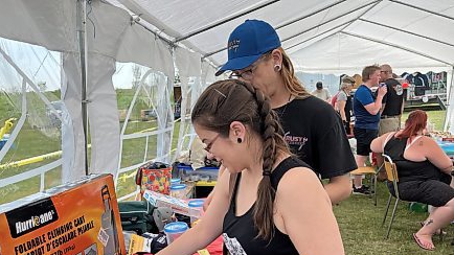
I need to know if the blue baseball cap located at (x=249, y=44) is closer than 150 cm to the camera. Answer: no
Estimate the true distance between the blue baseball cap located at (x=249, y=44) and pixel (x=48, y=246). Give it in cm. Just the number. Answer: 90.1
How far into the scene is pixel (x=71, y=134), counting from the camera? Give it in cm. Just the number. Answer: 278.5
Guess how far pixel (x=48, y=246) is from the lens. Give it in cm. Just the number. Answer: 186.3
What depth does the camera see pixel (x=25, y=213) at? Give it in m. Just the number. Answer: 1.794
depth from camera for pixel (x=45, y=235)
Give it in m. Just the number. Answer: 1.857
